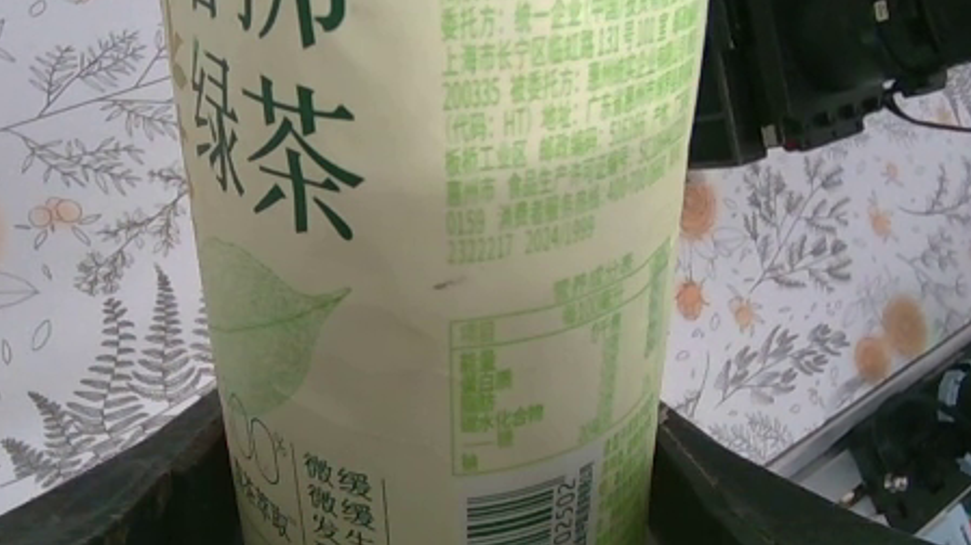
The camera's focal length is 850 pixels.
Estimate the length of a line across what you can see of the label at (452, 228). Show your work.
True size: about 4.6 cm
Edge pixels: (197, 228), (673, 228)
Apparent size = 673 - 197 = 476 px
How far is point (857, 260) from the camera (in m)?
0.523
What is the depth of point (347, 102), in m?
0.064
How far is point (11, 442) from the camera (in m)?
0.311
